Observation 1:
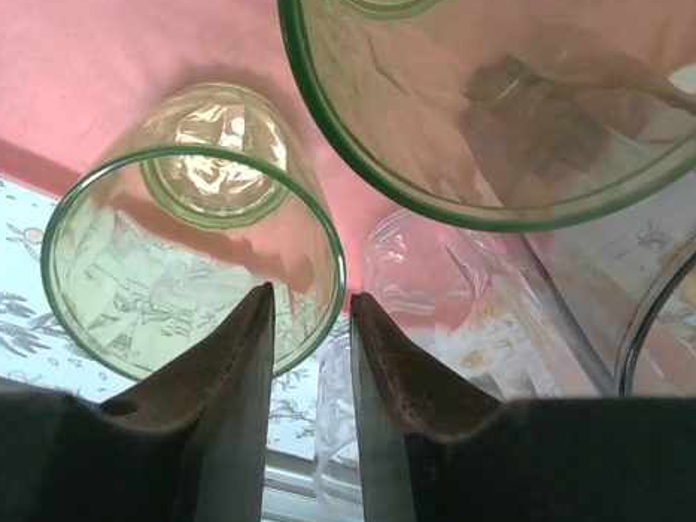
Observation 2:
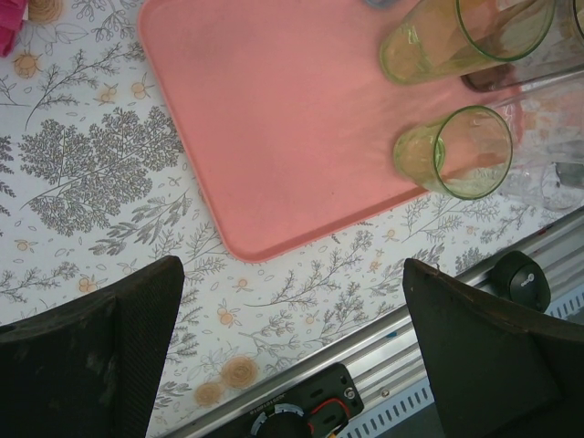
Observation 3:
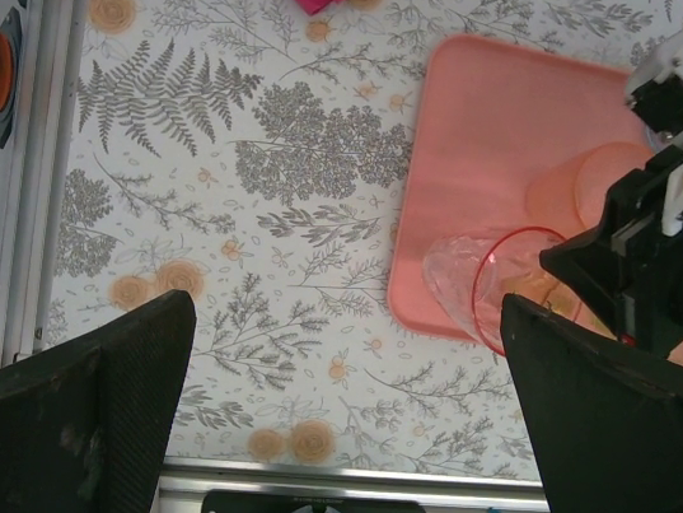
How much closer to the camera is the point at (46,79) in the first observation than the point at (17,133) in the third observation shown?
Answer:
23.6 centimeters
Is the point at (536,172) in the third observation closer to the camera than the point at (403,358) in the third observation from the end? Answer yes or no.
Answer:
No
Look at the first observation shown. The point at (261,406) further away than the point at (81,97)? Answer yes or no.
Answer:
No
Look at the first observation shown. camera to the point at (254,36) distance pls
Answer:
21.2 centimeters
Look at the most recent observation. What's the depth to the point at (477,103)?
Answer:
44.6 centimeters
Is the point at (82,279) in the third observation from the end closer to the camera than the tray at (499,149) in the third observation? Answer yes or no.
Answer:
Yes
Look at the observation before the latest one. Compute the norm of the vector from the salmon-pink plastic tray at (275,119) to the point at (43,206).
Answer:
23.5 centimeters
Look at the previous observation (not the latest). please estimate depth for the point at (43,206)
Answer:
33.0 centimeters
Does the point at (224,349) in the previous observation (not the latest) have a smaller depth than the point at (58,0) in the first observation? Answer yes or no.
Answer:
No
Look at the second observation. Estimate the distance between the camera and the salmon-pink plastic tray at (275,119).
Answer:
36.3 centimeters
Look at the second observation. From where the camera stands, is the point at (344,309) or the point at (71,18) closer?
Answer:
The point at (71,18)
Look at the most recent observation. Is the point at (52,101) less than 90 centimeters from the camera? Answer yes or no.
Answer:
Yes
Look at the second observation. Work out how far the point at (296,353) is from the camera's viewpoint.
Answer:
40.8 centimeters
